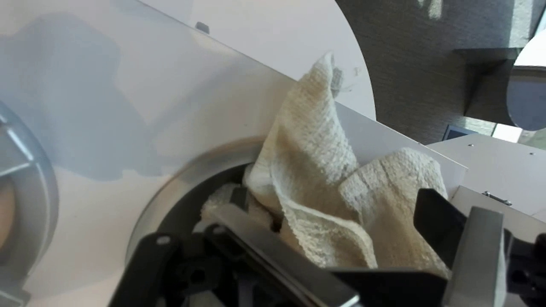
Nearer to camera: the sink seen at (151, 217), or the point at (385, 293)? point at (385, 293)
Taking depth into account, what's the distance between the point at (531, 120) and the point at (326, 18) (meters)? 1.59
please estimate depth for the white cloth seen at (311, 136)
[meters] 0.15
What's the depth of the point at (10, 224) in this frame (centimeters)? 14
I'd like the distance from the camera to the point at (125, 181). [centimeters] 16
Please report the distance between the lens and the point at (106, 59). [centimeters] 14
